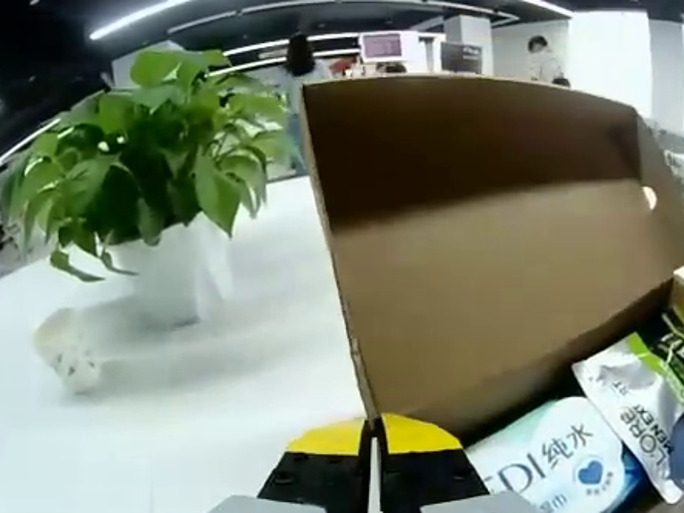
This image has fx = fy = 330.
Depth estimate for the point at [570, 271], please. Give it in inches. Somewhere near 6.7 in.
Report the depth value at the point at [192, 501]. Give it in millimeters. I'd say 173 mm.
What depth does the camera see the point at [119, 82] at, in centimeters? I'd say 369.8 cm.
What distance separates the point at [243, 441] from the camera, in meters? The depth is 0.223 m.
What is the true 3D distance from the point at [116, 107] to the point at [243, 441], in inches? Estimated: 11.9 in.
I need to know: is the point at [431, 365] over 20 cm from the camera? No.
